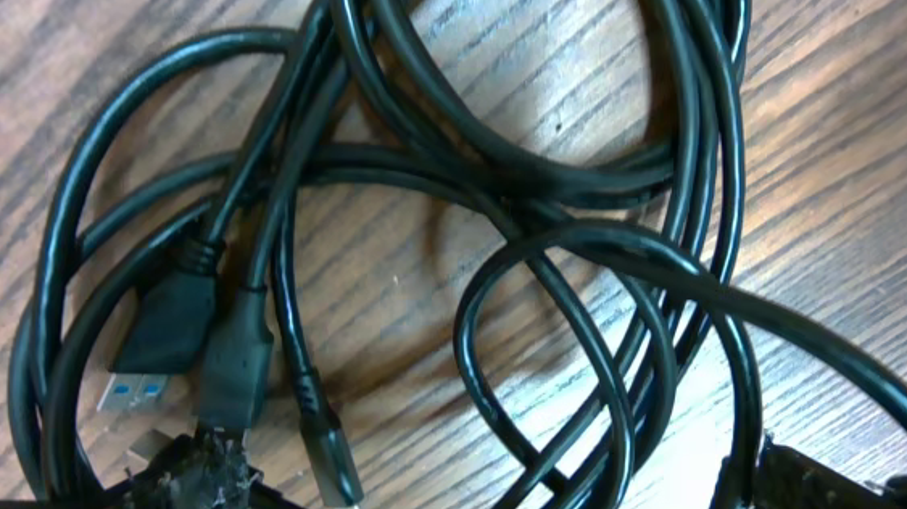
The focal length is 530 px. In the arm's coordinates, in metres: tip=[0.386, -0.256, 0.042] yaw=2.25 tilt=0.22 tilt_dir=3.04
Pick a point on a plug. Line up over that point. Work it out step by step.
Plug: pixel (239, 350)
Where the gripper would land: (484, 372)
Gap right in the picture ~ -0.056 m
Gap up in the picture ~ 0.009 m
Picture right, in the arm's axes = (cos(yaw), sin(yaw)) = (cos(2.25), sin(2.25)) = (-0.628, 0.778)
Picture up, in the arm's axes = (-sin(yaw), cos(yaw)) = (-0.778, -0.628)
Move = gap right * picture right + gap up * picture up = -0.056 * (-0.628, 0.778) + 0.009 * (-0.778, -0.628) = (0.028, -0.049) m
New position = tip + move = (0.386, -0.256) + (0.028, -0.049) = (0.414, -0.305) m
Length of the move = sqrt(0.028**2 + (-0.049)**2) = 0.056 m
Already lined up (within 0.02 m)? 0.056 >= 0.02, so no
